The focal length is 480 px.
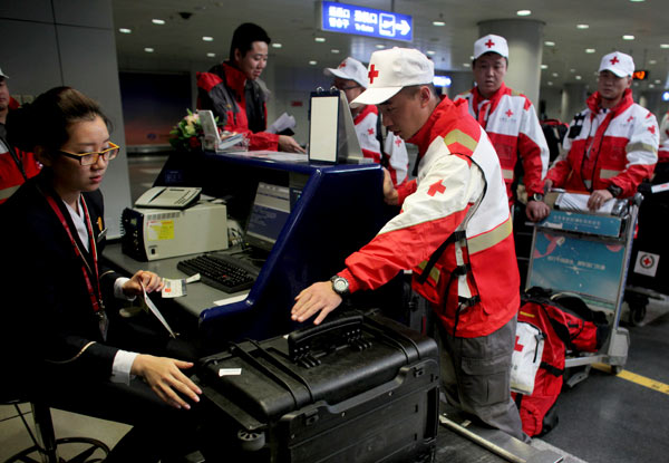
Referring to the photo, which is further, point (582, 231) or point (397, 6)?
point (397, 6)

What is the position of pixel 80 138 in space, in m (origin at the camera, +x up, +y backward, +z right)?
(0.28, -1.46, -0.76)

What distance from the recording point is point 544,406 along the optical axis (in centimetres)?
250

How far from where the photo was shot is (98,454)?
2.35 metres

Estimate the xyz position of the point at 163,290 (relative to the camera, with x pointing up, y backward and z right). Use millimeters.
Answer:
(-218, -1786, -631)

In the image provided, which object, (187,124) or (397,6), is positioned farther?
(397,6)

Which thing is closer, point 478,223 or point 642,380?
point 478,223

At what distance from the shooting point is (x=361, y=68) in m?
3.49

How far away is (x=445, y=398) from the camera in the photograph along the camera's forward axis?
2.05 metres

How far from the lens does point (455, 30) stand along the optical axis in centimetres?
1009

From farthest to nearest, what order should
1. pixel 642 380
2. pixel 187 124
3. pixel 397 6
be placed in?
pixel 397 6 > pixel 642 380 > pixel 187 124

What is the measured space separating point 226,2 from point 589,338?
23.9ft

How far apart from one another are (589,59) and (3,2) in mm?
15120

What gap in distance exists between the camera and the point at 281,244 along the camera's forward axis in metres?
1.64

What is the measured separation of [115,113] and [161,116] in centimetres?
1493

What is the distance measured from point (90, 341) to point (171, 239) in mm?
901

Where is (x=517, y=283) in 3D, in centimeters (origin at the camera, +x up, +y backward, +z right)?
(-19, -175, 66)

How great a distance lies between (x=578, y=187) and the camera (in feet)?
11.8

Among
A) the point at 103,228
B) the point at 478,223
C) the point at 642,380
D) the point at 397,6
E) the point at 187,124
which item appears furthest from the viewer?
the point at 397,6

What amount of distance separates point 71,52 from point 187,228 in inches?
159

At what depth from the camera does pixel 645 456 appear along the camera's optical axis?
2.36m

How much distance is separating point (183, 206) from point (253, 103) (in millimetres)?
1123

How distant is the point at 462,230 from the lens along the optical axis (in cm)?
158
